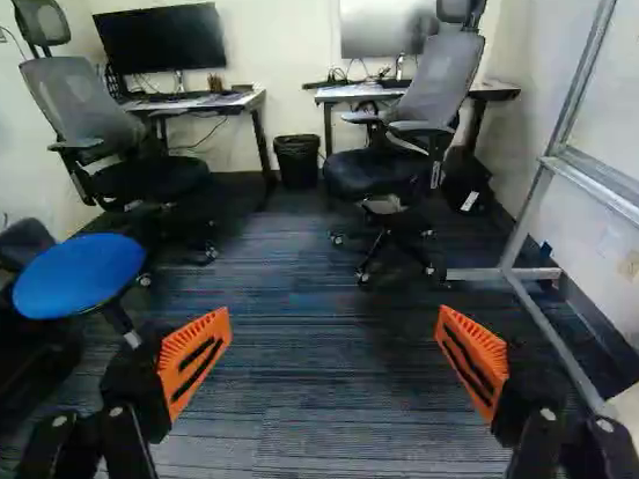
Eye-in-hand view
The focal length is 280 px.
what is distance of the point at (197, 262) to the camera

1.6 metres

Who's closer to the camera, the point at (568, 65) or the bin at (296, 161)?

The point at (568, 65)

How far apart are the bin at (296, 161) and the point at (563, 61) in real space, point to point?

1.7 metres

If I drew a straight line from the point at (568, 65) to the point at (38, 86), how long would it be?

2.4 metres

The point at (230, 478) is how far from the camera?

0.8 metres

